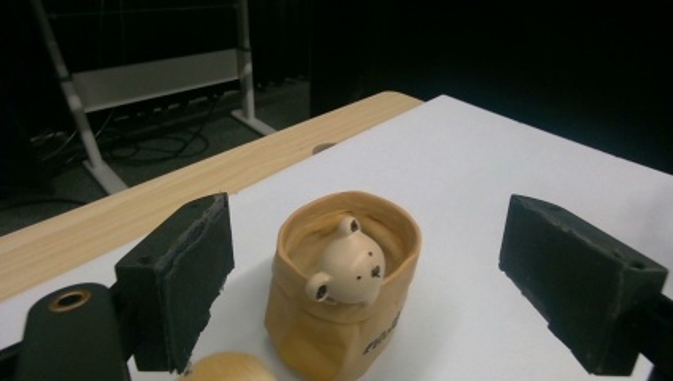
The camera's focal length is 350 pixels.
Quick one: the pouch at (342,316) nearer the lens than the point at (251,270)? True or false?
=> True
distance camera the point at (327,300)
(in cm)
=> 14.3
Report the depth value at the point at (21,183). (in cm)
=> 108.9
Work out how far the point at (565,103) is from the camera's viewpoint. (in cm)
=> 61.3
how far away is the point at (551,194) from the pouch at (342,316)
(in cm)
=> 30.6
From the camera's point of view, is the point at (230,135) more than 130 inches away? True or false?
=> False
